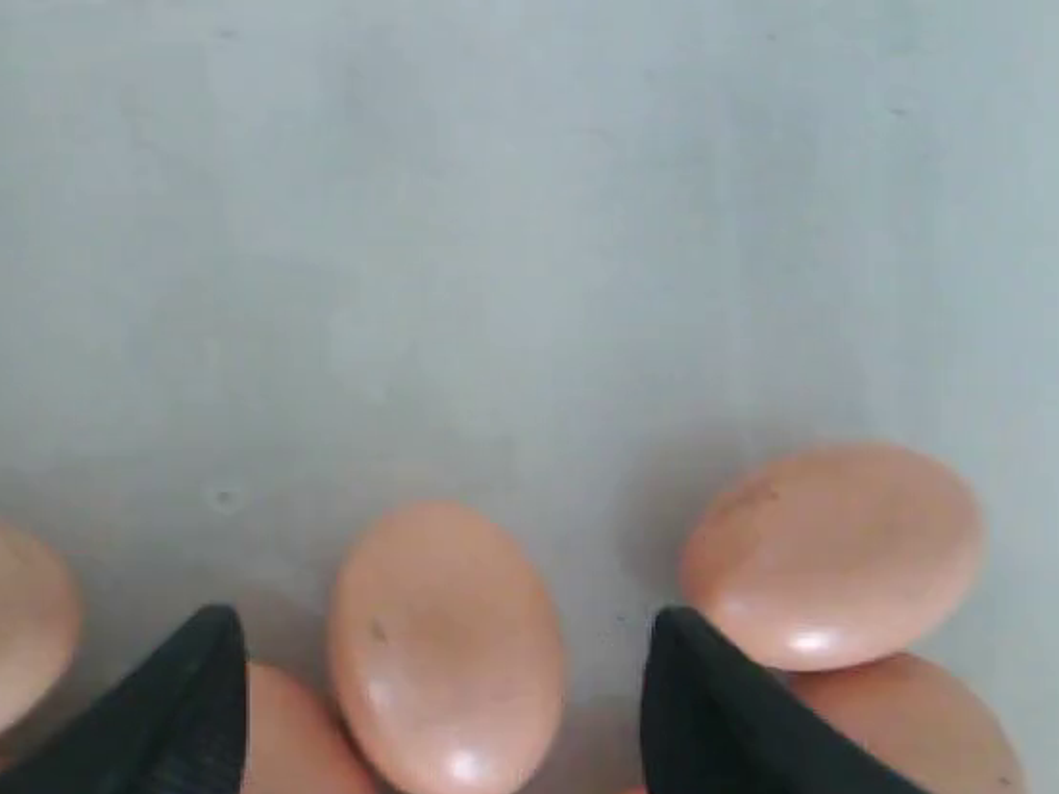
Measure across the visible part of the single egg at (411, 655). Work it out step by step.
Physical span ≈ 4.2 cm
Opposite edges: (327, 655), (564, 655)
Apparent span = 564 − 327 = 237 px
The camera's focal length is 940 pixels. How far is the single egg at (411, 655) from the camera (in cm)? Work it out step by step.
Depth = focal length × physical span / apparent span = 940 × 4.2 / 237 = 16.7 cm
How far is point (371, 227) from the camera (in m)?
0.198
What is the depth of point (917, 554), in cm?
17.6
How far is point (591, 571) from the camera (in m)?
0.212
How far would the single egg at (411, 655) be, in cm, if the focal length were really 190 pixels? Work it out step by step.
Depth = focal length × physical span / apparent span = 190 × 4.2 / 237 = 3.4 cm
